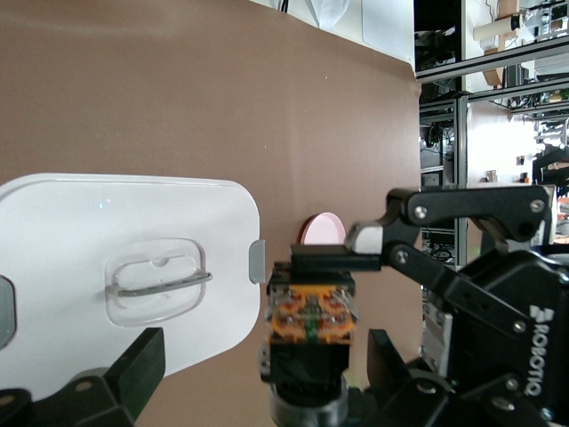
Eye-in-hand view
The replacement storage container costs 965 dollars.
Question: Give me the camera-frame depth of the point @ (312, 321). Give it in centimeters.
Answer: Around 15.1 cm

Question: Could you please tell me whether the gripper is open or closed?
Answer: The gripper appears to be open.

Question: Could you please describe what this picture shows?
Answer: A black robotic gripper is over a brown tabletop holding a white lid-like object with a metal handle and a small pink round item, with metal frames and a cluttered room in the background.

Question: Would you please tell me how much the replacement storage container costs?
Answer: It costs 965 dollars.

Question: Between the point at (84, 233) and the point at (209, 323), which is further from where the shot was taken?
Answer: The point at (209, 323)

